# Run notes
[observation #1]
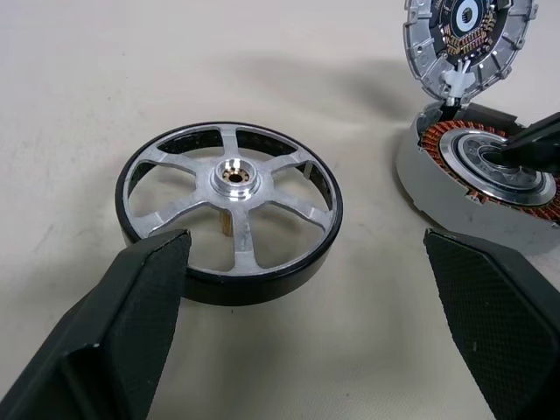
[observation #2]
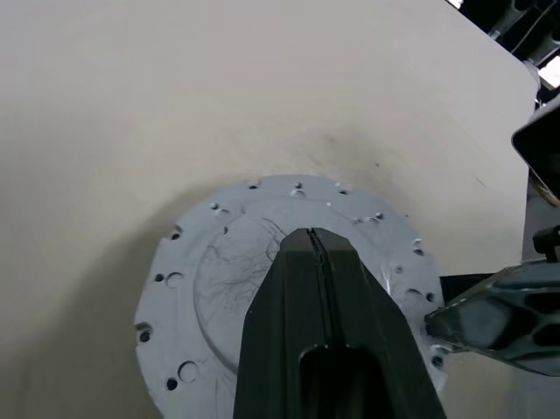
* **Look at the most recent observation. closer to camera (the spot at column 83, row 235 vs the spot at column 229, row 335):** the spot at column 229, row 335
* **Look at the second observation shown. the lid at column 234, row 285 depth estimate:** 100 mm
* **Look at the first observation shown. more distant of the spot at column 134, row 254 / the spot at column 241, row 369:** the spot at column 241, row 369
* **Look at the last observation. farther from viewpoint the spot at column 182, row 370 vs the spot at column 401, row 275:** the spot at column 401, row 275
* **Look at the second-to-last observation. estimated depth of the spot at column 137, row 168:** 129 mm
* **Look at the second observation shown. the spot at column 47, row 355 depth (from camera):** 99 mm
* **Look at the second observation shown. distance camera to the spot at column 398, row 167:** 199 mm
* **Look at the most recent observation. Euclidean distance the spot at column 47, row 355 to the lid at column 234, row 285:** 58 mm
